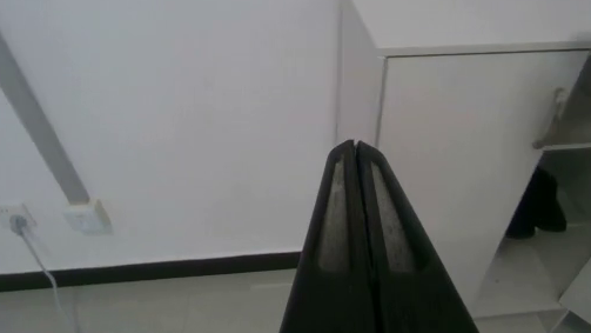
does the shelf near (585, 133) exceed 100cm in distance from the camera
No
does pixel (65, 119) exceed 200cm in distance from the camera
No
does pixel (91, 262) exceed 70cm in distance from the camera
Yes
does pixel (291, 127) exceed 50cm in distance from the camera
Yes
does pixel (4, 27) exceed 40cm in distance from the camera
Yes
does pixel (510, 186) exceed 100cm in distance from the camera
No
